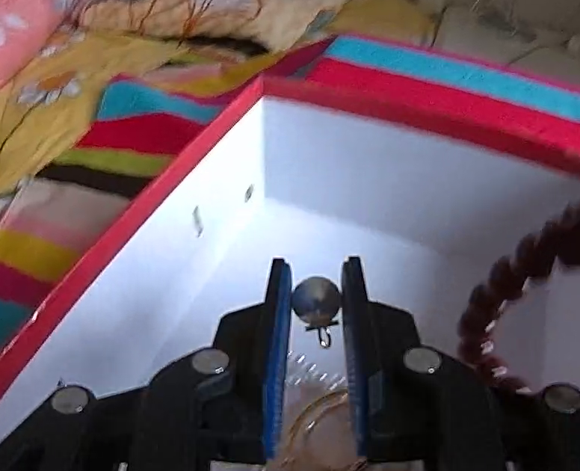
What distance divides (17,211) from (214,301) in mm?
399

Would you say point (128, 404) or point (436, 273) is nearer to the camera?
point (128, 404)

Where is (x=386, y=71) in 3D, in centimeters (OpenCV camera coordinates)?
(10.6, -17.8, 47.4)

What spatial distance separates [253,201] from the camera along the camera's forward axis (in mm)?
310

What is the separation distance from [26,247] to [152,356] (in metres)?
0.346

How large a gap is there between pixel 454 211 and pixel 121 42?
34.71 inches

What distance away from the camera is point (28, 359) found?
0.483ft

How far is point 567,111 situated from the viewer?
42.8 centimetres

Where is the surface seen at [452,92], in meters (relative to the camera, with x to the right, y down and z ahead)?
(0.172, -0.148, 0.447)

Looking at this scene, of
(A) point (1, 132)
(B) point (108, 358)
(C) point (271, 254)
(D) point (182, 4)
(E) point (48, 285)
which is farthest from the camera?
(D) point (182, 4)

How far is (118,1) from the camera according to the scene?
0.916 metres

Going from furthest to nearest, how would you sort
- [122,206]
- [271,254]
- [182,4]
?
[182,4], [122,206], [271,254]

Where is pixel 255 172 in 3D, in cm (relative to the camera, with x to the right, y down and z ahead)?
(-2.3, -4.1, 29.9)

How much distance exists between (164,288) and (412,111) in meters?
0.166

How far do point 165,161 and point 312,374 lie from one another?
1.396ft

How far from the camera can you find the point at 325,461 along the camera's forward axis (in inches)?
7.49

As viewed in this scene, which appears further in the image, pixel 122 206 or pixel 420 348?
pixel 122 206

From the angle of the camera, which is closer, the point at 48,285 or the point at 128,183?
the point at 48,285

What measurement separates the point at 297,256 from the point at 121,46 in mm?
811

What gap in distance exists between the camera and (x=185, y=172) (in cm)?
21.9

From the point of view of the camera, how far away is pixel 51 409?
69mm

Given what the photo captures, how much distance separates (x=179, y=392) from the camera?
7.6 cm

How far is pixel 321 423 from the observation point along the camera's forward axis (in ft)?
0.670
